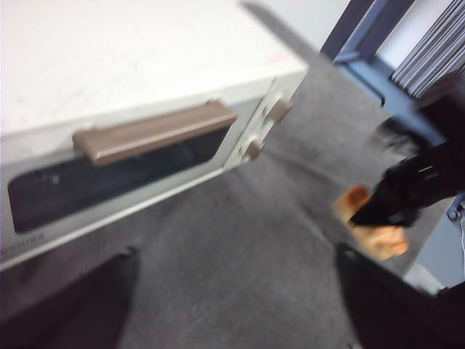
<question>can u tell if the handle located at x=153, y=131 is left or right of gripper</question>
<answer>left</answer>
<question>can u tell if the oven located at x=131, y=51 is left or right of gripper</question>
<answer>left</answer>
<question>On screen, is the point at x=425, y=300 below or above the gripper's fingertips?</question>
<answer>below</answer>
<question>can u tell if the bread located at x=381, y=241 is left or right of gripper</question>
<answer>right</answer>
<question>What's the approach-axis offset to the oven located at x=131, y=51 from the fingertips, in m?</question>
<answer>~0.184 meters</answer>
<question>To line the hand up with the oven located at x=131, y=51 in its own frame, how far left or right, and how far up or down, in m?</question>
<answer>0.088 meters left and 0.071 meters up</answer>
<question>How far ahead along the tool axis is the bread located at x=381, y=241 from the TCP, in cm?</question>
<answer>~28.3 centimeters</answer>
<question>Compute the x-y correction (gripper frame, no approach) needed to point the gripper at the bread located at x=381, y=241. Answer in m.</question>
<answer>0.193 meters right and 0.170 meters down</answer>
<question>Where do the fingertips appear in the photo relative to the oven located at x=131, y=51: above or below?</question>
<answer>below</answer>
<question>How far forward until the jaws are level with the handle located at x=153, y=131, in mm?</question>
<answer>~134 millimeters</answer>
